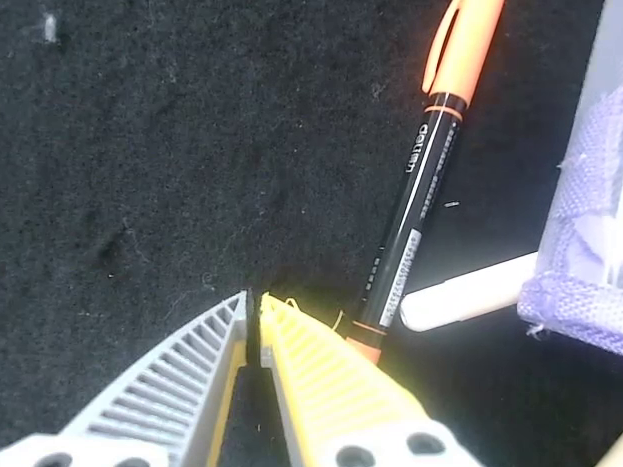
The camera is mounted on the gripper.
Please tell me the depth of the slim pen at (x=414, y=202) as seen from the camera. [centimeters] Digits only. 14
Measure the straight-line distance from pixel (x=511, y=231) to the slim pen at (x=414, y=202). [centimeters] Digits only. 3
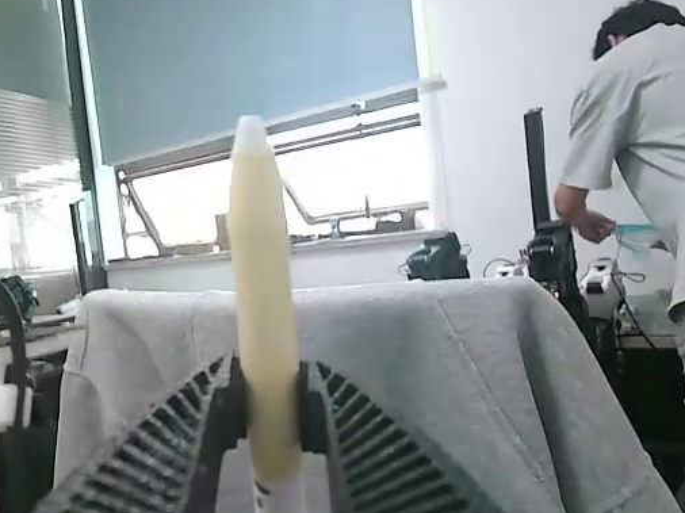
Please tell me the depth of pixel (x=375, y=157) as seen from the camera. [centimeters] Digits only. 223
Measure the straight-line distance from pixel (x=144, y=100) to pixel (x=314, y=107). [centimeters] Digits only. 90
